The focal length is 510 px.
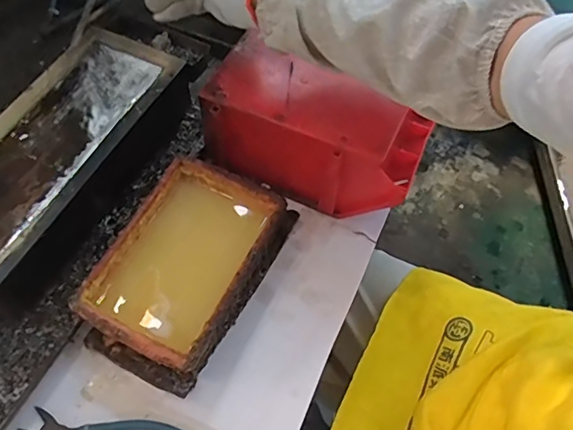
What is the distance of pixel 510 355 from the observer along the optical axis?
20.38 inches

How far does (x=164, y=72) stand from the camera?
58.4 cm

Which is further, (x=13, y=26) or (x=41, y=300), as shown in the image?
(x=13, y=26)

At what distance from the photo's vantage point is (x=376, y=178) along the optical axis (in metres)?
0.510

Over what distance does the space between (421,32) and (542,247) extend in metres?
1.316

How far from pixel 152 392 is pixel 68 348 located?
0.101m

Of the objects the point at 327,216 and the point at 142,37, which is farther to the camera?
the point at 142,37

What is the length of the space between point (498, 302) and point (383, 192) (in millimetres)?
214

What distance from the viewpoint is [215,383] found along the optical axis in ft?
1.585

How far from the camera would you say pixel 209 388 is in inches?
18.95

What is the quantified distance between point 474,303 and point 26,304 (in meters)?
0.497

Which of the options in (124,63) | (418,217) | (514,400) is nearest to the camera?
(514,400)

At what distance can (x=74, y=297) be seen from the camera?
45.8 cm

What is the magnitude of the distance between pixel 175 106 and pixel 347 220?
0.865ft

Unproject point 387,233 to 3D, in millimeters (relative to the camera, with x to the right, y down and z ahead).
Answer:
(296, 55, 1515)

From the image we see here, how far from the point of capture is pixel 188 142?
2.090 ft

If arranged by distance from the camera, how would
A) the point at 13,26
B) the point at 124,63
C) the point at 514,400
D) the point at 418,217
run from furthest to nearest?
the point at 418,217, the point at 13,26, the point at 124,63, the point at 514,400

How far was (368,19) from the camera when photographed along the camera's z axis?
0.391 meters

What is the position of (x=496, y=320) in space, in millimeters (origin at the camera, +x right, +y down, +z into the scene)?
(230, 116, 576)

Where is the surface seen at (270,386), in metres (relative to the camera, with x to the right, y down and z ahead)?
(-0.016, 0.163, 0.483)

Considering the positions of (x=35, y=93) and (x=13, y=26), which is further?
(x=13, y=26)

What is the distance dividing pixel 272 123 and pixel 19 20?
1.584ft

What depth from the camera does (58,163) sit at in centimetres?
51.5
